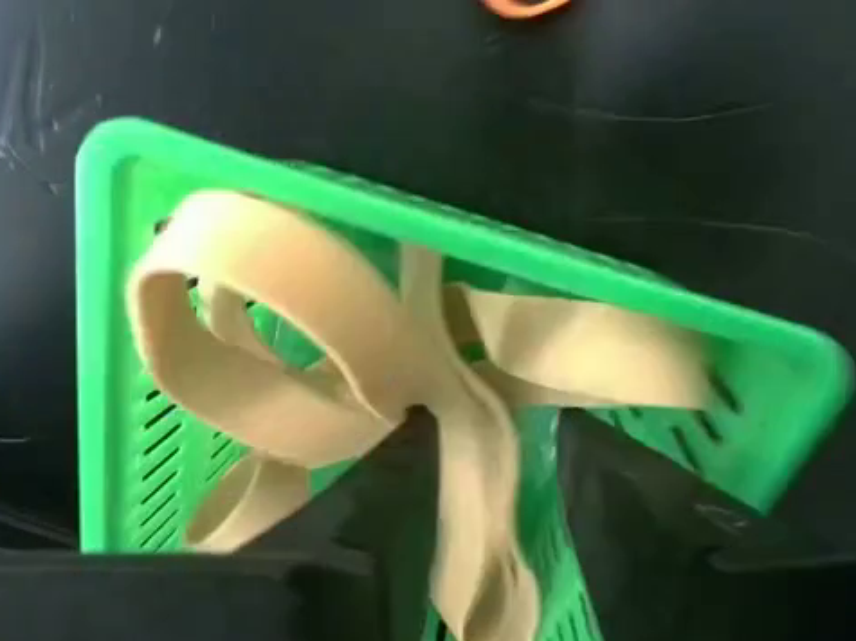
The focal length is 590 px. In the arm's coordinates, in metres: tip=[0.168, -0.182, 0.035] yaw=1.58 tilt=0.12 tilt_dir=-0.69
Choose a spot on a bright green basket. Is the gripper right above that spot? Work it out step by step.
Bright green basket: pixel (155, 458)
Where the gripper would land: (500, 412)
Error right in the image ≈ -0.069 m
Error up in the image ≈ -0.010 m
Image right, in the arm's axes = (cos(yaw), sin(yaw)) = (cos(1.58), sin(1.58)) = (-0.009, 1.000)
Image up, in the arm's axes = (-sin(yaw), cos(yaw)) = (-1.000, -0.009)
Move = error right × image right + error up × image up = -0.069 × (-0.009, 1.000) + (-0.010) × (-1.000, -0.009) = (0.011, -0.069) m
Goal = tip + move = (0.168, -0.182) + (0.011, -0.069) = (0.179, -0.251) m
Length of the move = √(0.011² + (-0.069)²) = 0.070 m
Lined up (within 0.02 m)? 0.070 ≥ 0.02, so no
